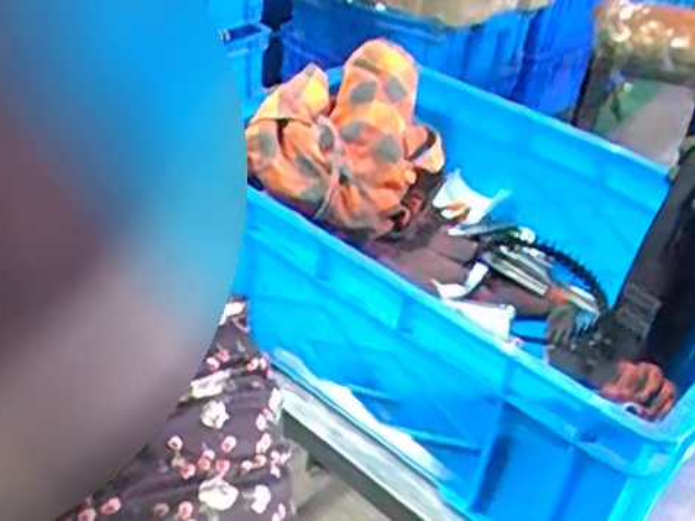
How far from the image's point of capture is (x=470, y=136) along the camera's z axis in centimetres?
84.6

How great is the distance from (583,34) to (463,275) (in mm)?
1041

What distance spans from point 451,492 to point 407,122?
0.321 metres

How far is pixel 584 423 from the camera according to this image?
20.84 inches

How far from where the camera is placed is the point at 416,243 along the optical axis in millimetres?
786

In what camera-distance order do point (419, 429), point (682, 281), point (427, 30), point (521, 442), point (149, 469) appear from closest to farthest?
1. point (149, 469)
2. point (521, 442)
3. point (419, 429)
4. point (682, 281)
5. point (427, 30)

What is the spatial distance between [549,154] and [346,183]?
0.203 m

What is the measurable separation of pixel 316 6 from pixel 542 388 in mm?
1429

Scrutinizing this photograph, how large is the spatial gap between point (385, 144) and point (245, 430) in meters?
0.538

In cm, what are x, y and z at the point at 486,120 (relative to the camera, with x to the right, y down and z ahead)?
(13.1, -13.2, 82.3)

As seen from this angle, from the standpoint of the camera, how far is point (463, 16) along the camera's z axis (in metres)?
1.750

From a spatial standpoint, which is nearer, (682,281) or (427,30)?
(682,281)

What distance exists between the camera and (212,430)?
259 mm

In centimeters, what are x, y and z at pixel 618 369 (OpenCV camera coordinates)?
(19.7, 8.0, 64.0)

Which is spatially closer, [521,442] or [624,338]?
[521,442]

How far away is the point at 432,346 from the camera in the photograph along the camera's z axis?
1.904ft

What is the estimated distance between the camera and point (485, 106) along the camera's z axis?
81.0 cm

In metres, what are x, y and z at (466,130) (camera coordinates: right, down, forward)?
(0.115, -0.126, 0.844)

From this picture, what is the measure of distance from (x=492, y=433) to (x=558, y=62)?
1.392m

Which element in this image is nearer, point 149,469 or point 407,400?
point 149,469

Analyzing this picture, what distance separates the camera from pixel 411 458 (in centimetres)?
66.1

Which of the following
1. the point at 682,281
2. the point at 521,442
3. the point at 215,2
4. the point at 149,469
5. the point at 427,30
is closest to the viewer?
the point at 149,469

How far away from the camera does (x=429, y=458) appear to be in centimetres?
65.1
